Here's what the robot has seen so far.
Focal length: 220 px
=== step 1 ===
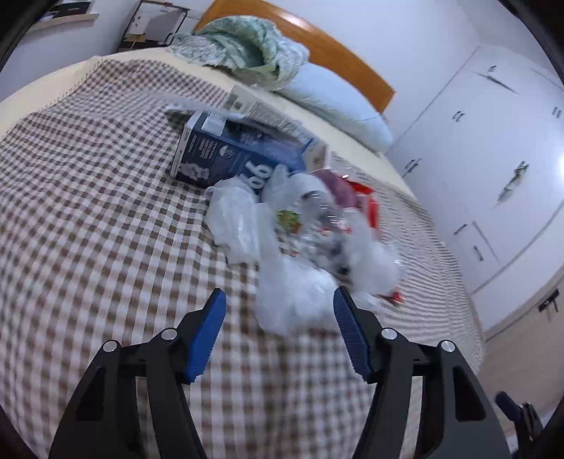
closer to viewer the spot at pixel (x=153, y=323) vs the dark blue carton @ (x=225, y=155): The spot at pixel (x=153, y=323).
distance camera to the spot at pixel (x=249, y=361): 12.4 cm.
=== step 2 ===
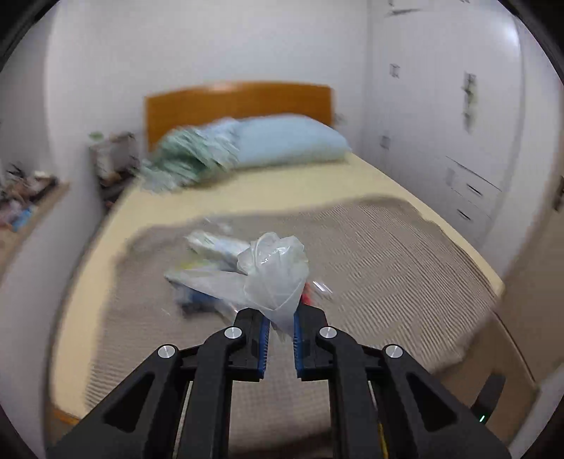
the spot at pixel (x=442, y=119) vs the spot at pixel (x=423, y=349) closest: The spot at pixel (x=423, y=349).
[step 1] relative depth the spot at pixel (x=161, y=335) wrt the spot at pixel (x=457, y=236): -108.5 cm.
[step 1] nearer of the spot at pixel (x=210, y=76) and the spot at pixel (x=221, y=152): The spot at pixel (x=221, y=152).
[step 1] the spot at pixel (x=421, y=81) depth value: 132.8 cm.
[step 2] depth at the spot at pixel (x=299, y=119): 141.3 cm.
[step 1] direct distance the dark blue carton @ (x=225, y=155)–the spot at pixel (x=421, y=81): 228.7 cm.
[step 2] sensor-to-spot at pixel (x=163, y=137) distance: 148.8 cm.
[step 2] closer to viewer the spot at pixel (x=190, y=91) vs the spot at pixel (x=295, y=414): The spot at pixel (x=295, y=414).
